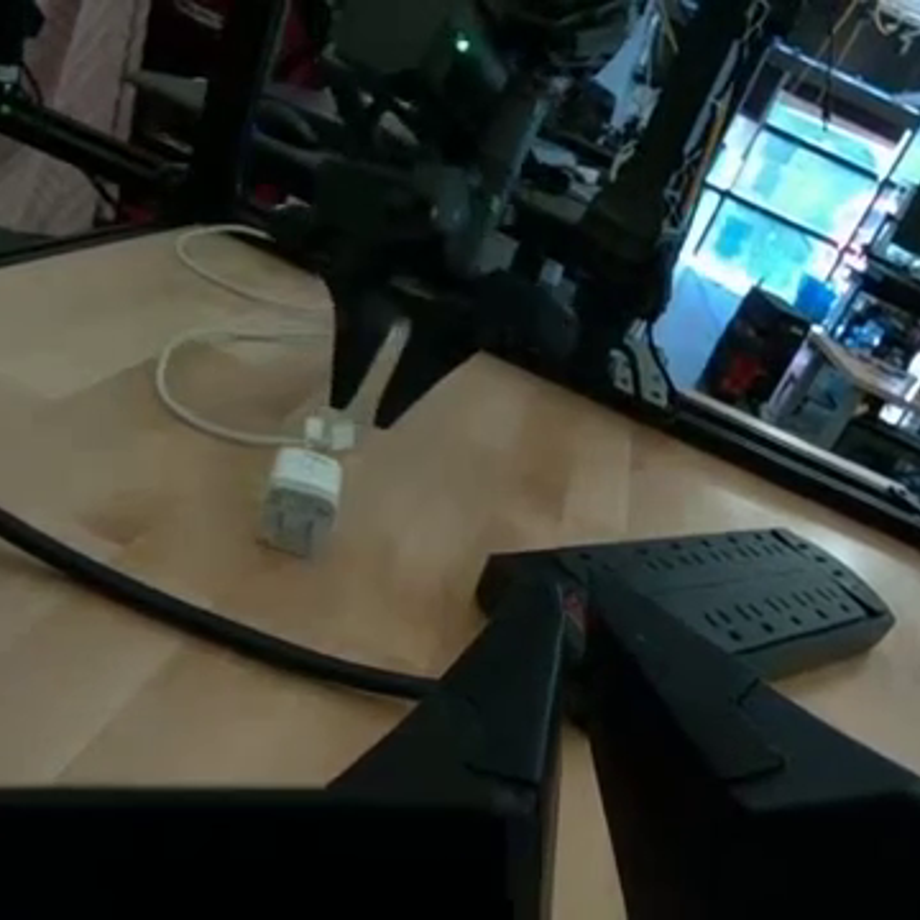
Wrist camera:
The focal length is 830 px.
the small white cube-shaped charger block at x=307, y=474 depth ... 36.4 centimeters
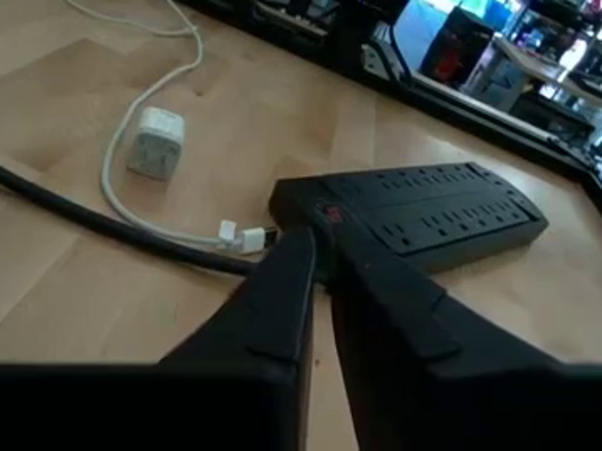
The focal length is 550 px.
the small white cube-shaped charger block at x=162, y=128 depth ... 35.8 centimeters
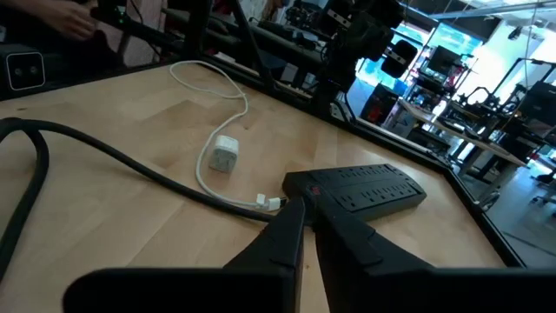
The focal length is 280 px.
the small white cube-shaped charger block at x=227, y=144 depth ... 36.0 centimeters
